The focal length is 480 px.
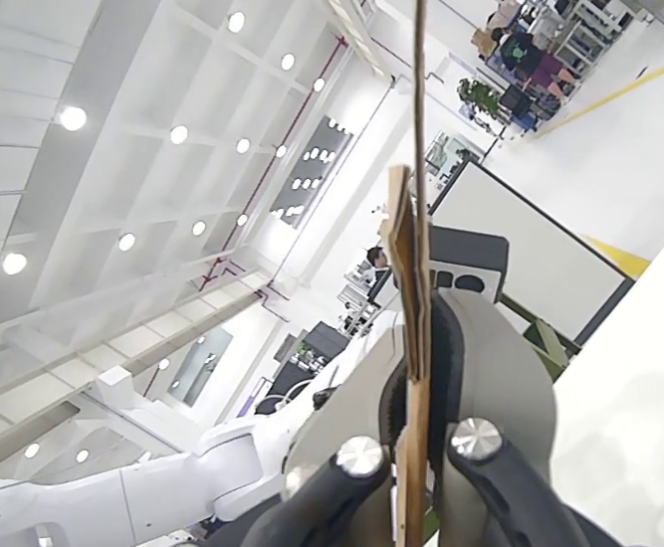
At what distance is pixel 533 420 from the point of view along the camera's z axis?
0.087 meters

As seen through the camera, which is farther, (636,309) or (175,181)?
(175,181)

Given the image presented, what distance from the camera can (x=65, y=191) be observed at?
529.0 centimetres

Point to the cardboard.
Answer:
(411, 465)

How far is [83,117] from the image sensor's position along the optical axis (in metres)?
4.970

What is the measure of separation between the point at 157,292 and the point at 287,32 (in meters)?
3.794

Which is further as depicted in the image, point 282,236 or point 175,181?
point 282,236

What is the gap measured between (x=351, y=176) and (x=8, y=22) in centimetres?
378.1

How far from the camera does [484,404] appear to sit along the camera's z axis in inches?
3.58

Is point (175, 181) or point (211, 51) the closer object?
point (211, 51)

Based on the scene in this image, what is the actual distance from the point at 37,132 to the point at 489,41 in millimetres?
3952

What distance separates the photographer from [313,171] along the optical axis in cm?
697.8

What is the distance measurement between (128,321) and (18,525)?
6848mm

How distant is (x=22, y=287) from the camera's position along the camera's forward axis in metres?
5.430

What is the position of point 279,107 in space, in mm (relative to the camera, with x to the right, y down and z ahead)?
(-699, -2257, 6927)

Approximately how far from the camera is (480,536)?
0.078 metres

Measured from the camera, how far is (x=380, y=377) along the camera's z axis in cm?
10.2

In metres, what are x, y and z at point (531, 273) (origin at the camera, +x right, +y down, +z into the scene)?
(0.612, -0.009, 1.409)
